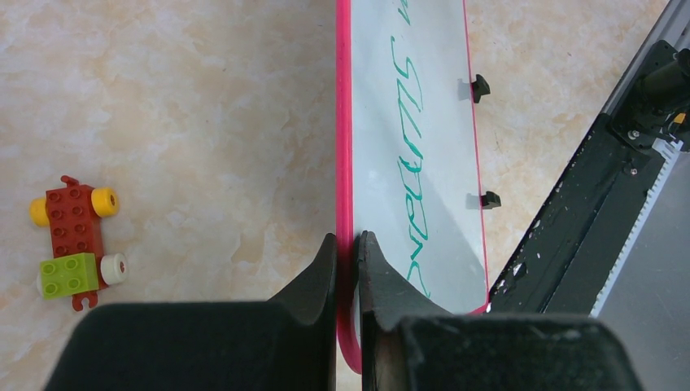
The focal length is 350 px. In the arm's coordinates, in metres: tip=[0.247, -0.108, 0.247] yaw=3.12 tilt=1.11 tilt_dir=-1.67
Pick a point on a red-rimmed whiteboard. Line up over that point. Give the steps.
Red-rimmed whiteboard: at (408, 159)
Spot straight below the gripper: (313, 263)
Error right in the picture ≈ 0.042 m
Error up in the picture ≈ 0.054 m
Picture right, in the arm's axes = (cos(yaw), sin(yaw)) = (cos(3.12), sin(3.12)) = (-1.000, 0.022)
Picture up, in the arm's axes = (-sin(yaw), cos(yaw)) = (-0.022, -1.000)
Move = error right × picture right + error up × picture up = 0.042 × (-1.000, 0.022) + 0.054 × (-0.022, -1.000) = (-0.043, -0.053) m
Goal = tip + move = (0.247, -0.108) + (-0.043, -0.053) = (0.204, -0.161) m
Distance to move = √((-0.043)² + (-0.053)²) = 0.068 m
Lined up before the move (within 0.02 m)? 0.068 ≥ 0.02, so no
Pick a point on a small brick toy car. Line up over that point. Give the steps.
Small brick toy car: at (82, 270)
Spot straight below the gripper: (313, 263)
Error right in the picture ≈ -0.195 m
Error up in the picture ≈ -0.011 m
Picture right, in the arm's axes = (cos(yaw), sin(yaw)) = (cos(3.12), sin(3.12)) = (-1.000, 0.022)
Picture up, in the arm's axes = (-sin(yaw), cos(yaw)) = (-0.022, -1.000)
Move = error right × picture right + error up × picture up = -0.195 × (-1.000, 0.022) + (-0.011) × (-0.022, -1.000) = (0.195, 0.007) m
Goal = tip + move = (0.247, -0.108) + (0.195, 0.007) = (0.442, -0.101) m
Distance to move = √(0.195² + 0.007²) = 0.195 m
Lined up before the move (within 0.02 m)? 0.195 ≥ 0.02, so no
